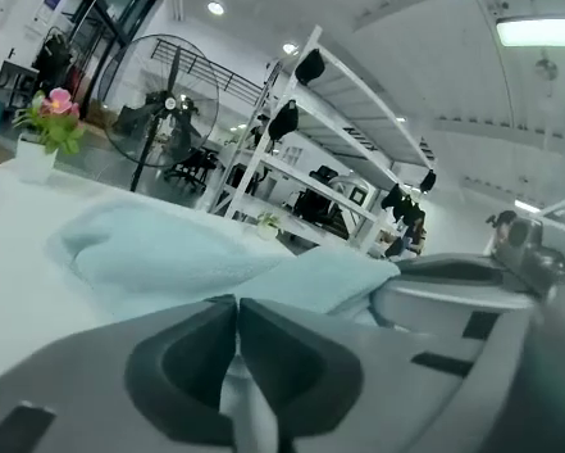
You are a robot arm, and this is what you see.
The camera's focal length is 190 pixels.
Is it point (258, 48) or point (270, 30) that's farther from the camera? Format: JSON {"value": "point (258, 48)"}
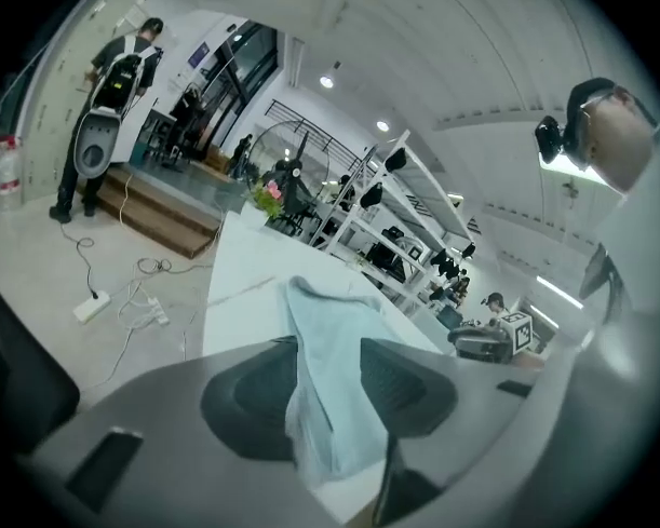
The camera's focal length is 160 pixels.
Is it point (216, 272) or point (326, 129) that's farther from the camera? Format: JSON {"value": "point (326, 129)"}
